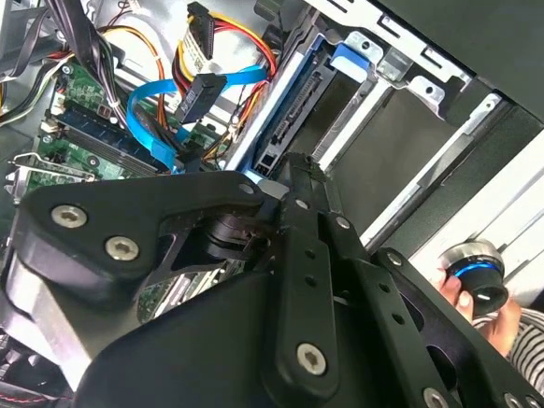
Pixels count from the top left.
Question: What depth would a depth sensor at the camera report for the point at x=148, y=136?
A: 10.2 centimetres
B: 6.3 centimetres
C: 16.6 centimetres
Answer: C

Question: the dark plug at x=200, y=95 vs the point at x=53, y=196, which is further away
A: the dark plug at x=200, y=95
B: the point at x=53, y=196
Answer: A

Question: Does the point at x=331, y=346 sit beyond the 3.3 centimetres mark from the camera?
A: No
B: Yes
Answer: B

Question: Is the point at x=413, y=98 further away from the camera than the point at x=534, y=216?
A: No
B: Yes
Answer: A

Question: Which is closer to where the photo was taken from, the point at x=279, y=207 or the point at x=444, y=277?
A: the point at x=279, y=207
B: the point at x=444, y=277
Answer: A

